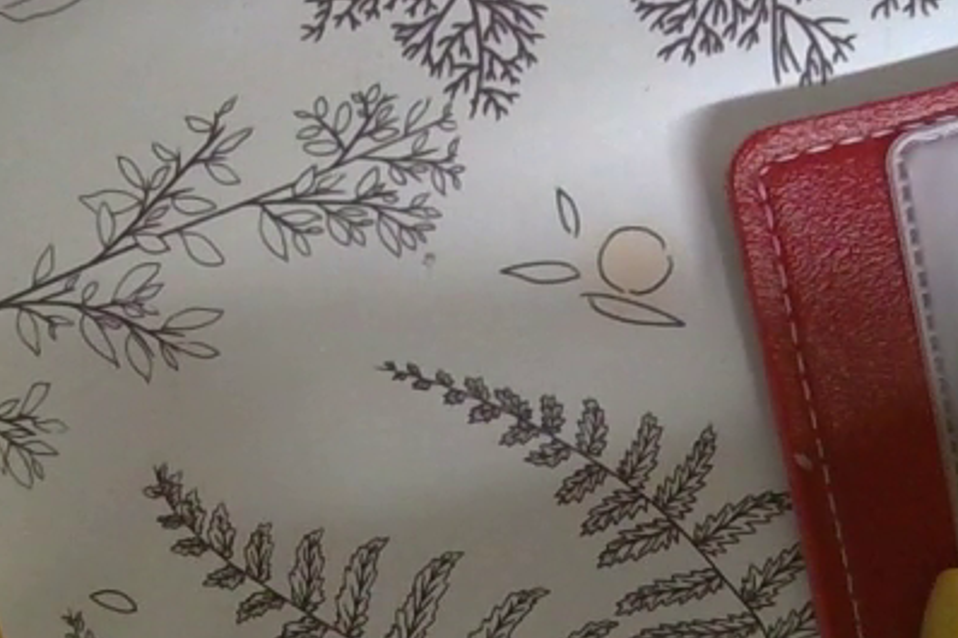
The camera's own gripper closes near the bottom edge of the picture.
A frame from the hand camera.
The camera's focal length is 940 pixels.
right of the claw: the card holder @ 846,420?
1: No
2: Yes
2
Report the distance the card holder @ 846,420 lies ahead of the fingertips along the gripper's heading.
0.8 cm
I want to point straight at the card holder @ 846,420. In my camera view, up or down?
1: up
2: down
1
